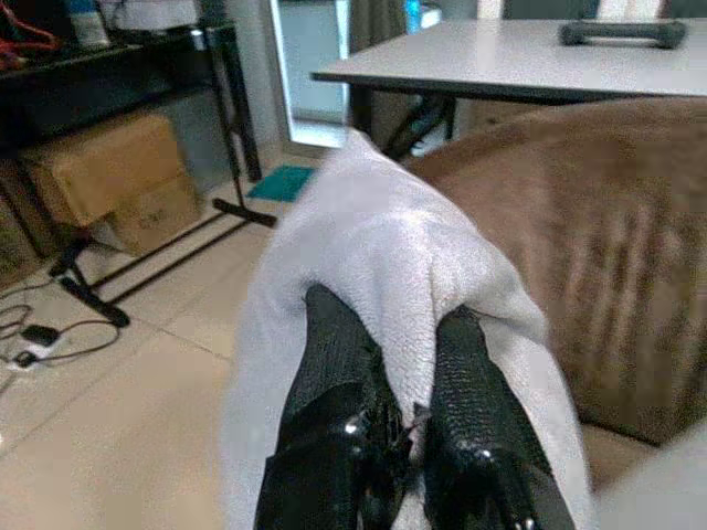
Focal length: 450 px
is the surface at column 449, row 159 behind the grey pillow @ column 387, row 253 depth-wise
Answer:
Yes.
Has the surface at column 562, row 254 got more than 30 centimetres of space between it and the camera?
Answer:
Yes.
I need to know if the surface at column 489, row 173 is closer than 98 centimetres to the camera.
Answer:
Yes.
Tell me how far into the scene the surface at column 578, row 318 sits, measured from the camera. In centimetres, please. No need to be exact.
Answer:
49 centimetres.
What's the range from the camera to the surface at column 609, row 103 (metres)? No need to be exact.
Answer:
0.50 metres.
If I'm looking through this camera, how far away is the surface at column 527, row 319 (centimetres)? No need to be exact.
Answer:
12 centimetres.
